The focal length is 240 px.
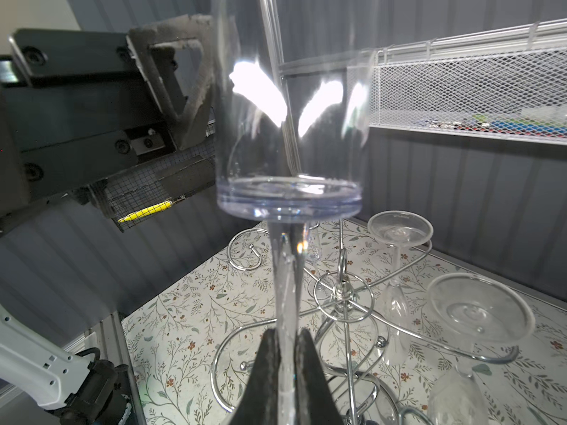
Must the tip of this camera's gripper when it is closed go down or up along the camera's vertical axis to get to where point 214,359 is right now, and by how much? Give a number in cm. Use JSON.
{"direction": "down", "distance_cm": 23.8}

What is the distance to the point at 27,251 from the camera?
57.9cm

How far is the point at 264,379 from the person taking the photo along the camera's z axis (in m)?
0.068

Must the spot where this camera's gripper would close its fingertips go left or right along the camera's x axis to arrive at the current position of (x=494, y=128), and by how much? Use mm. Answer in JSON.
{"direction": "right", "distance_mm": 325}

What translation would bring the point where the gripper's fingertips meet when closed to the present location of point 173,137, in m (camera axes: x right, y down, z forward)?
(-0.071, -0.094, 0.059)

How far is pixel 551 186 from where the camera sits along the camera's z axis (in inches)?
16.46

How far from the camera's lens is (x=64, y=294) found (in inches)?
25.72

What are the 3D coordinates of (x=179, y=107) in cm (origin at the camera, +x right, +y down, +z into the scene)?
(-6.4, -6.0, 14.6)

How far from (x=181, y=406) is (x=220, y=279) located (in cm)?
31.0

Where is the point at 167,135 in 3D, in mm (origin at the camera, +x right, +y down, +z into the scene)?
(-80, -50, 165)

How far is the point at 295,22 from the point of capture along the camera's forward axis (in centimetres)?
7.2

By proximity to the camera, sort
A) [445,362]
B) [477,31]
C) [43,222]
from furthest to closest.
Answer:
[43,222]
[445,362]
[477,31]

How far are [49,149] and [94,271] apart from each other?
2.394ft

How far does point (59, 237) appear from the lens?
0.610 m

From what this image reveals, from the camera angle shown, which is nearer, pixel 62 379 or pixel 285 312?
pixel 285 312

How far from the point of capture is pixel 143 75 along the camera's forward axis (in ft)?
0.468

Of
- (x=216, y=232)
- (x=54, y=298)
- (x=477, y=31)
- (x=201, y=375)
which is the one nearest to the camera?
(x=477, y=31)

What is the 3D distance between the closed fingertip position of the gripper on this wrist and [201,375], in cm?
55.1

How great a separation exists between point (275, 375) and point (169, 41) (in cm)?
14.4

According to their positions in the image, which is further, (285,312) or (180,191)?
(180,191)

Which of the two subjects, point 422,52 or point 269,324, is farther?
point 269,324

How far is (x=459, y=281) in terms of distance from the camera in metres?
0.217

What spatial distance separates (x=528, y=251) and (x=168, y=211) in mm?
925

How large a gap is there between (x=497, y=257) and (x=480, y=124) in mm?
349

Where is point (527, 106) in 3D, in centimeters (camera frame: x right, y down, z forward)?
(34.8, -14.1, 32.8)

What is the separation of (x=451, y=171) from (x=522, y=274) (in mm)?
267

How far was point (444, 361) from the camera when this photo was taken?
444 millimetres
